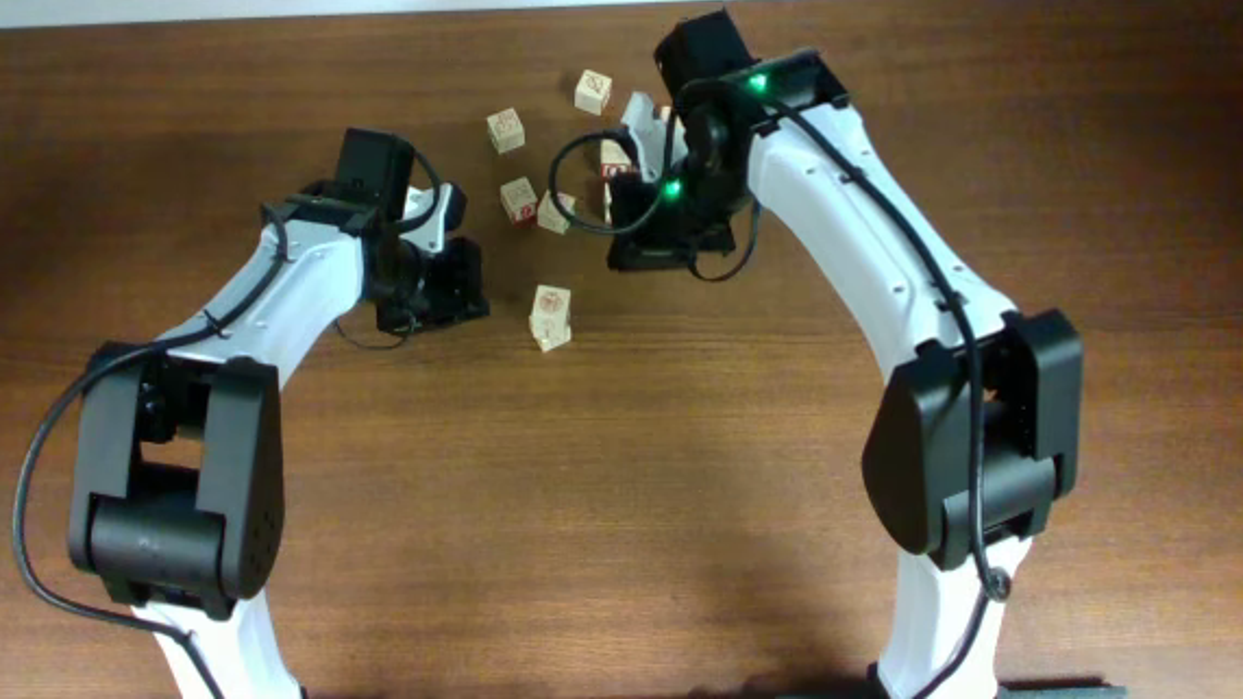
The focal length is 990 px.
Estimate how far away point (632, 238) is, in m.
0.740
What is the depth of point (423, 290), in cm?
81.2
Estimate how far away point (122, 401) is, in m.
0.493
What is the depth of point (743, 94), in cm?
60.9
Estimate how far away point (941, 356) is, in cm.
48.5
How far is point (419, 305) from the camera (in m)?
0.822
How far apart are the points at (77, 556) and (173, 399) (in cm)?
8.9
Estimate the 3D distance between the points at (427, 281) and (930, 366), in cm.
43.9
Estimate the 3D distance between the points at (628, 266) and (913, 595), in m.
0.332
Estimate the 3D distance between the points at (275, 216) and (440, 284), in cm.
19.0
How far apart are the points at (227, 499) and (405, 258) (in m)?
0.333
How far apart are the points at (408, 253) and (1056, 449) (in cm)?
48.5
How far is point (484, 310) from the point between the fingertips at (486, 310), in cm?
1.3
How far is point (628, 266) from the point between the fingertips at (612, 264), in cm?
4.1
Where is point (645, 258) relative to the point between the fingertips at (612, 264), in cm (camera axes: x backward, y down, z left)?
9.3, -0.1, -1.9
